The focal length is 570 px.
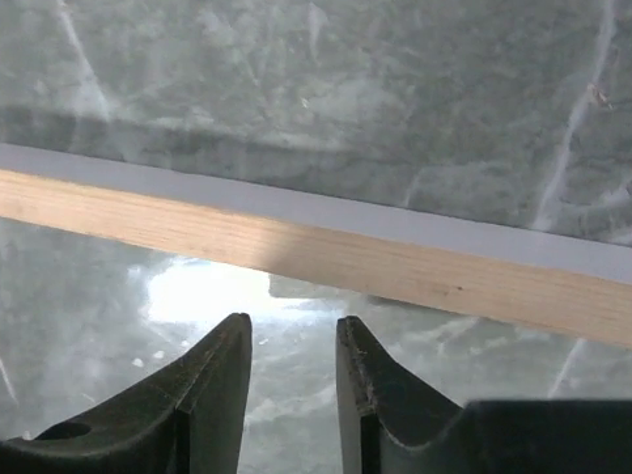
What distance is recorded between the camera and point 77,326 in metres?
0.204

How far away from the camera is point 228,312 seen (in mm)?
179

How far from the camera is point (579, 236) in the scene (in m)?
0.136

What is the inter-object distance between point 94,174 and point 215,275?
0.149ft

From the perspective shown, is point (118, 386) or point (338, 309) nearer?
point (338, 309)

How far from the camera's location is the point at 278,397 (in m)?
0.186

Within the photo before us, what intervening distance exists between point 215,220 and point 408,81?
0.058m

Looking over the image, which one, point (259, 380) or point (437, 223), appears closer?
point (437, 223)

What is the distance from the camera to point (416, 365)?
16.4cm

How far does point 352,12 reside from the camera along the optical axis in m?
0.133

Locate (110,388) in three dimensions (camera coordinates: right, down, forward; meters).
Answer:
(-0.077, 0.057, 0.211)

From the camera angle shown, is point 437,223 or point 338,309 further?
point 338,309

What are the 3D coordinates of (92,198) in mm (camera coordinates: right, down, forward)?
(-61, -10, 154)

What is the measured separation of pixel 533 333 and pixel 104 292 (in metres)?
0.137

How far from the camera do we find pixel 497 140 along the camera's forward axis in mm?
134

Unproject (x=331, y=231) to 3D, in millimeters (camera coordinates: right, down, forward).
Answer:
(4, -1, 136)

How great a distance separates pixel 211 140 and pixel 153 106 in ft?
0.063

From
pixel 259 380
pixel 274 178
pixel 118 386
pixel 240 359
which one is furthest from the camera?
pixel 118 386

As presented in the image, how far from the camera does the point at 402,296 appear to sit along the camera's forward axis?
13.6 centimetres

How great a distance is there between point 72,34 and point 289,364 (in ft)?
0.378

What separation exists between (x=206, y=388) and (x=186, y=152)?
0.284ft

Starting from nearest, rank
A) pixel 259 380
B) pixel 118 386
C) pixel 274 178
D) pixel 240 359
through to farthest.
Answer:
pixel 240 359
pixel 274 178
pixel 259 380
pixel 118 386

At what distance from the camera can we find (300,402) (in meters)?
0.184
